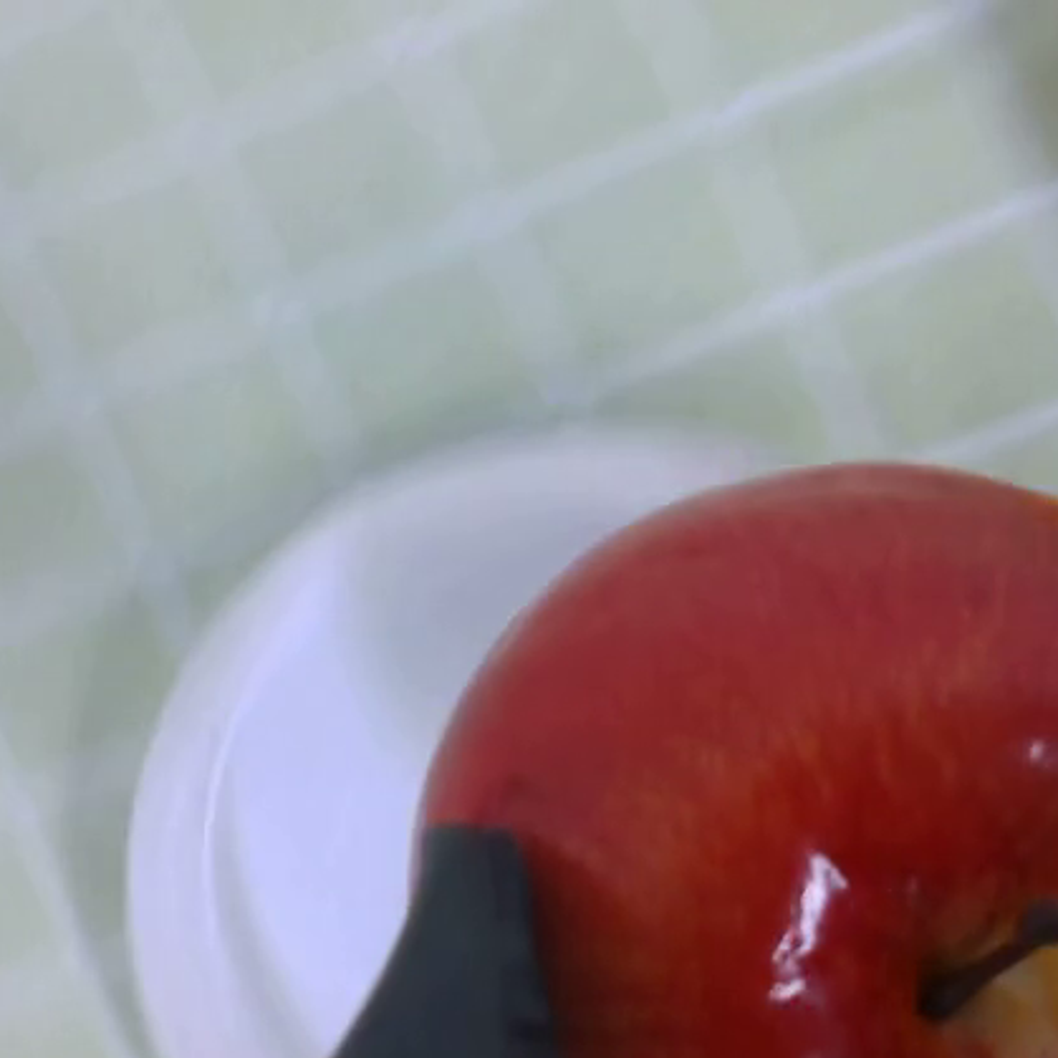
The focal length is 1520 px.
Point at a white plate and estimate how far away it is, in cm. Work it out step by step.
Position in the image: (311, 705)
Opposite edges: (144, 1016), (573, 429)
Span in the image = √((573 - 144)² + (1016 - 429)²) = 727 px
True span ≈ 14.5 cm
Distance from the camera = focal length × true span / span in the image = 1520 × 14.5 / 727 = 30.3 cm
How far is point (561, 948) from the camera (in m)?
0.102
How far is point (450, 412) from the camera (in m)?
0.314
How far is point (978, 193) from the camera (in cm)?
29.6
